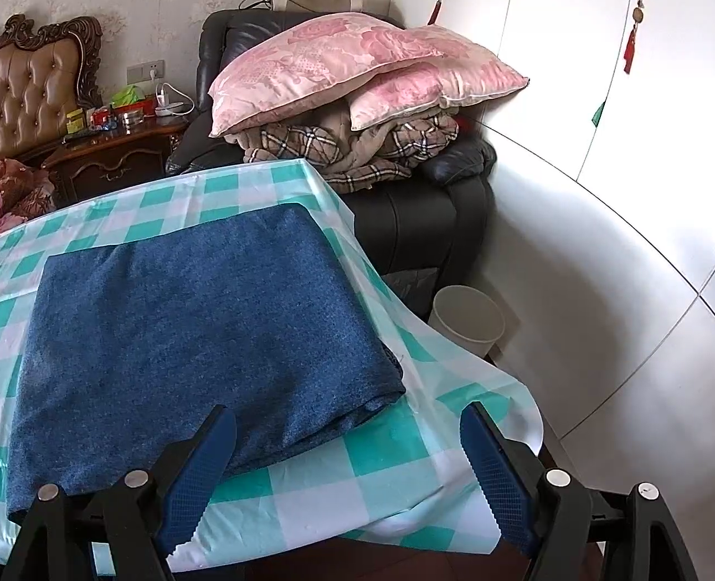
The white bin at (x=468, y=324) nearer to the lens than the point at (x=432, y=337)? no
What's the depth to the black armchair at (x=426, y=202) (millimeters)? 885 millimeters
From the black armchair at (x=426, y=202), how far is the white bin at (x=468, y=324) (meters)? 0.384 meters
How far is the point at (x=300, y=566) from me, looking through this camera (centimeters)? 61.1 centimeters
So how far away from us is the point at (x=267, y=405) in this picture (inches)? 7.7 inches
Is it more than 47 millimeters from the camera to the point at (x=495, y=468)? yes
